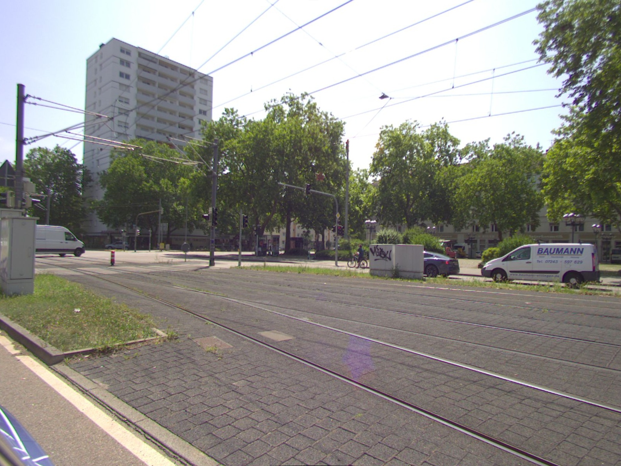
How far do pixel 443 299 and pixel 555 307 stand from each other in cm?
251

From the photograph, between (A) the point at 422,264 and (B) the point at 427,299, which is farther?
(A) the point at 422,264

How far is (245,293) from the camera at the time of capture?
34.8 ft

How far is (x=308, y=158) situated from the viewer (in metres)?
42.6

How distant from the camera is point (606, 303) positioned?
10093mm

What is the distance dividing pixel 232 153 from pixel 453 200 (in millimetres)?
34560

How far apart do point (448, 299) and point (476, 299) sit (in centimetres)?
73

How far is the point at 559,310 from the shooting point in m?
8.65

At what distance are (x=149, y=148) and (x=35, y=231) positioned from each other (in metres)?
75.7

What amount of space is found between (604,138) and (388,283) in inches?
876

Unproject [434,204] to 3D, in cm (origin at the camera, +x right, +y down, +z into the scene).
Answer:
(2151, -490, 6683)

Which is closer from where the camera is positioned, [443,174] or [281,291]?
[281,291]

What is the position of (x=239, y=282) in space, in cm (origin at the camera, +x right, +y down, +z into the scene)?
(-250, 169, 1371)

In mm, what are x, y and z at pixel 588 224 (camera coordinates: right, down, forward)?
(48677, -1411, 67136)

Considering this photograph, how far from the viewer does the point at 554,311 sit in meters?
8.50

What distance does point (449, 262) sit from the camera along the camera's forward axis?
20363mm

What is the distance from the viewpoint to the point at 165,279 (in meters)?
14.5

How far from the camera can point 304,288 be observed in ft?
39.9

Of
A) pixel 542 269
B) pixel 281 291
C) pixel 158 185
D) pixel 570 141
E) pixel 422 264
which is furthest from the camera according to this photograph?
pixel 158 185

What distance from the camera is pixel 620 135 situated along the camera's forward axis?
25.3 metres

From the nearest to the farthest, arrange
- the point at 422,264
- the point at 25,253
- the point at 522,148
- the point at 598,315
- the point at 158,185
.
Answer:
the point at 598,315
the point at 25,253
the point at 422,264
the point at 522,148
the point at 158,185

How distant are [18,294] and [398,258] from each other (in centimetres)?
1272
